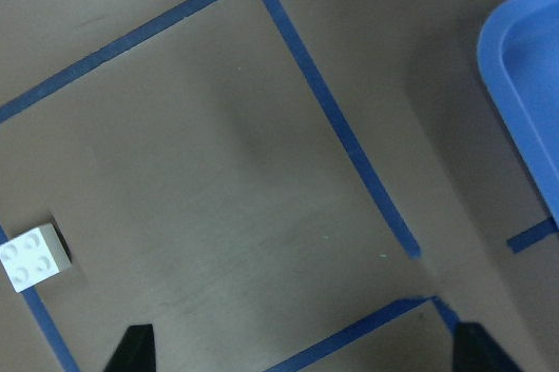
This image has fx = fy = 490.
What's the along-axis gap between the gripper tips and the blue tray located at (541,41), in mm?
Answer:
171 mm along the approach axis.
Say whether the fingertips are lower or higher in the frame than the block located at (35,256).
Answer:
In the frame, the fingertips appear lower than the block located at (35,256).
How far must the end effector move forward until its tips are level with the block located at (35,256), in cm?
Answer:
About 15.8 cm, forward only.
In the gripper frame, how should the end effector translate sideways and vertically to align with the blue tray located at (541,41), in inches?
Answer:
You'd move 6.4 in right and 4.4 in up.
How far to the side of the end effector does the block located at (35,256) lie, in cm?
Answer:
Probably 16.7 cm left.
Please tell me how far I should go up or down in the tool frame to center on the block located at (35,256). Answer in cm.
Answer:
The gripper should go 2.8 cm down.
